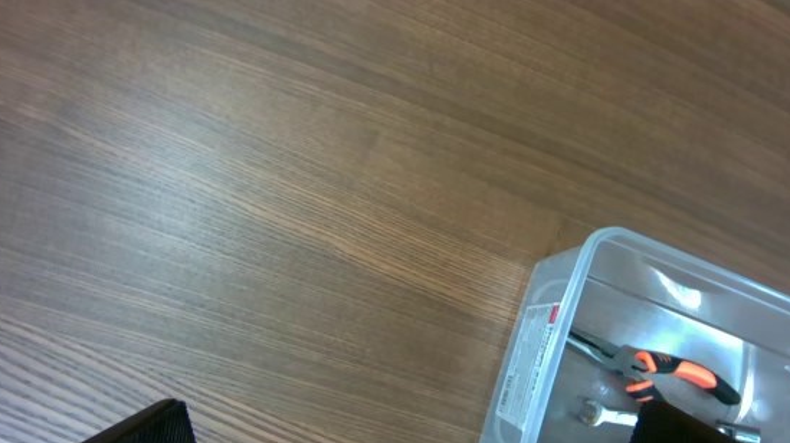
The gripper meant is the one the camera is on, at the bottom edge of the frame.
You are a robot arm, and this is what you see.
how far ahead along the gripper direction is the black-and-orange handle at pixel column 664, row 364
Reply in plain English.

Approx. 22.2 centimeters.

How far should the hand move laterally to line up with the black-and-orange handle at pixel column 664, row 364? Reply in plain English.

My estimate is 19.5 centimeters right.

